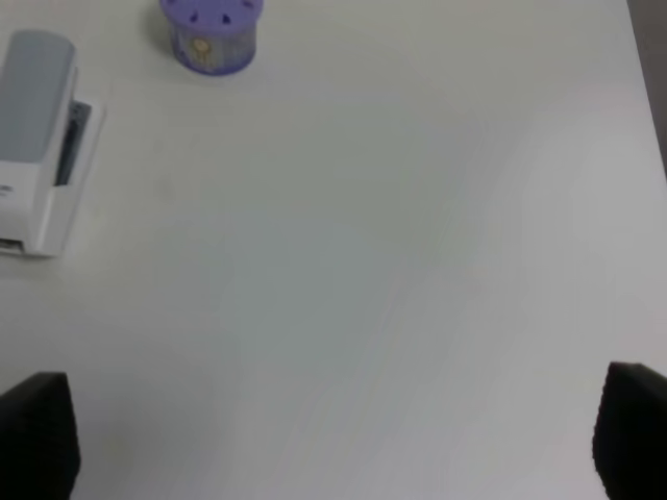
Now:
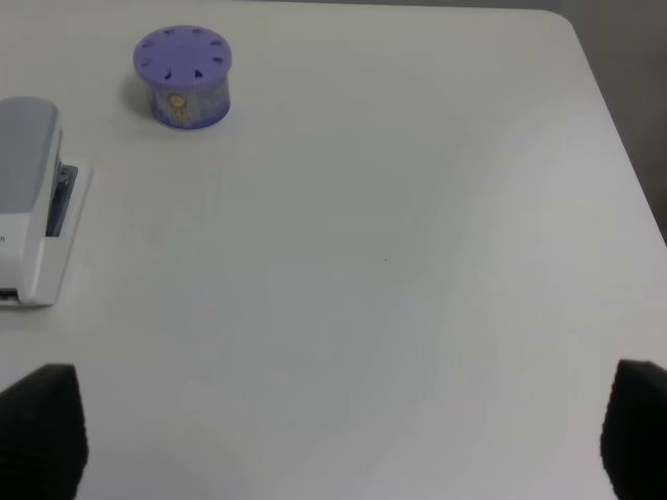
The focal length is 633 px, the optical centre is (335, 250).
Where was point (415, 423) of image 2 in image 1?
[411, 418]
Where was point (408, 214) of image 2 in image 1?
[429, 194]
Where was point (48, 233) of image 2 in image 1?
[57, 180]
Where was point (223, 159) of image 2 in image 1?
[244, 112]
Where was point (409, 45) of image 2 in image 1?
[453, 0]
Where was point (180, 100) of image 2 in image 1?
[204, 45]
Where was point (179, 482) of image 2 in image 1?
[173, 454]
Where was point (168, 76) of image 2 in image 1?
[194, 18]
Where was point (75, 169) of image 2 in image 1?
[88, 107]
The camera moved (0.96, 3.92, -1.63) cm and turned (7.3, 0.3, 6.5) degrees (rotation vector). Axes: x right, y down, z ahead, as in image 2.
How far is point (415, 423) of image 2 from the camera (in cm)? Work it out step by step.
Same point in image 1: (411, 418)
Lens distortion: small
Corrected for the turn = (411, 418) rotated by (-7.3, -0.3, -6.5) degrees = (435, 497)
Disparity in y = 497 - 423 = 74 px
Pixels from centre = 497 - 250 = 247 px
Depth = (focal length × move down - pixels from centre × move ahead) / disparity = (633 × 3.92 - 247 × (-1.63)) / 74 = (2481.36 - (-402.61)) / 74 = 2883.97 / 74 = 39.0 cm
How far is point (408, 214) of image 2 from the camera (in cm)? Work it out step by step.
Same point in image 1: (429, 194)
Lens distortion: small
Corrected for the turn = (429, 194) rotated by (-7.3, -0.3, -6.5) degrees = (423, 265)
Disparity in y = 265 - 214 = 51 px
Pixels from centre = 265 - 250 = 15 px
Depth = (focal length × move down - pixels from centre × move ahead) / disparity = (633 × 3.92 - 15 × (-1.63)) / 51 = (2481.36 - (-24.45)) / 51 = 2505.81 / 51 = 49.1 cm
